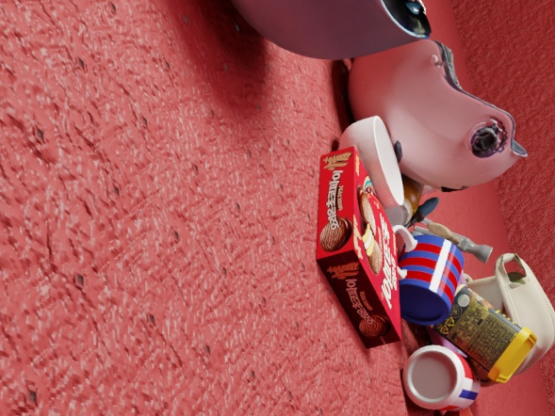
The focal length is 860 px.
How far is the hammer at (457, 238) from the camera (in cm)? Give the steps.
Edge pixels: (416, 225), (490, 254)
Physical size parallel to the image plane ≈ 10.9 cm
Apparent size = sqrt((490 - 416)^2 + (254 - 225)^2) = 79 px
Distance = focal length * physical size / apparent size = 860 * 10.9 / 79 = 118.7 cm
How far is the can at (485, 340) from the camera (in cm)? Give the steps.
Edge pixels: (453, 300), (530, 352)
Physical size parallel to the image plane ≈ 11.3 cm
Apparent size = sqrt((530 - 453)^2 + (352 - 300)^2) = 93 px
Distance = focal length * physical size / apparent size = 860 * 11.3 / 93 = 104.5 cm
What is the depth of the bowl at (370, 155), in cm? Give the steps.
Edge pixels: (346, 127), (403, 203)
Physical size parallel to the image plane ≈ 10.6 cm
Apparent size = sqrt((403 - 346)^2 + (203 - 127)^2) = 95 px
Distance = focal length * physical size / apparent size = 860 * 10.6 / 95 = 96.0 cm
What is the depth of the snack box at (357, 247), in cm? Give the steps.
Edge pixels: (345, 148), (366, 347)
Physical size parallel to the image plane ≈ 20.1 cm
Apparent size = sqrt((366 - 345)^2 + (347 - 148)^2) = 200 px
Distance = focal length * physical size / apparent size = 860 * 20.1 / 200 = 86.4 cm
